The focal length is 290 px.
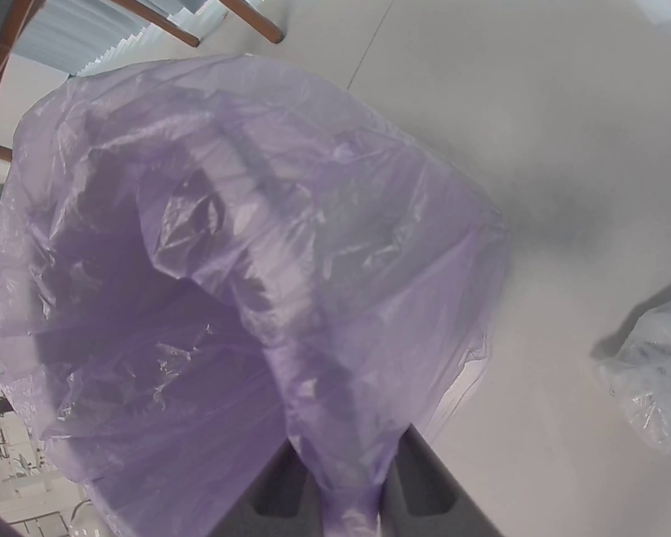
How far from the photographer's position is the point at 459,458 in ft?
0.814

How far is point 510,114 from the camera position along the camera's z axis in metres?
0.241

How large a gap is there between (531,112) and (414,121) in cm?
12.7

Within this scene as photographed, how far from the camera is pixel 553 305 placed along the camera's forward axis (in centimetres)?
21.7

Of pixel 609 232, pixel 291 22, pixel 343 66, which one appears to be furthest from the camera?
pixel 291 22

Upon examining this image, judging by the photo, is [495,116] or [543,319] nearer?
[543,319]

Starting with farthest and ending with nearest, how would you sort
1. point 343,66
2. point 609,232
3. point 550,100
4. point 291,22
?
point 291,22, point 343,66, point 550,100, point 609,232

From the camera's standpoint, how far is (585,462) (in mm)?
183

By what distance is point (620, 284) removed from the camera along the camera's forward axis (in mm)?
185

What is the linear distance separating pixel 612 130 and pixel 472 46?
184mm

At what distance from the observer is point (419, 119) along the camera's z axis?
292 mm

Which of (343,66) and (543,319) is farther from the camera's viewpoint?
(343,66)

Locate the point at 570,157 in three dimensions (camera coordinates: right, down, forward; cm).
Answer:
(22.3, -10.5, 21.0)

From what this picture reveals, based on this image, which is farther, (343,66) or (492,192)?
(343,66)

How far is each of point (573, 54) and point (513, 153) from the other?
5.76 inches

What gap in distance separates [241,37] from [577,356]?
75.3 cm

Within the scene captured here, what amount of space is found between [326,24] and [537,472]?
0.650 m

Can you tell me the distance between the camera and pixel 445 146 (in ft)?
0.905

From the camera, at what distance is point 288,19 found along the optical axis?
0.418 metres

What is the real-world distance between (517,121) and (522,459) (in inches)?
13.32

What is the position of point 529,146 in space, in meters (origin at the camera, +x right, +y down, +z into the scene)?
(0.188, -0.119, 0.232)

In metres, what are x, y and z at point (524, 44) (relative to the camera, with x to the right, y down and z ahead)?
(0.208, -0.251, 0.229)

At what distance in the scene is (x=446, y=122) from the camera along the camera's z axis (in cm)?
27.6
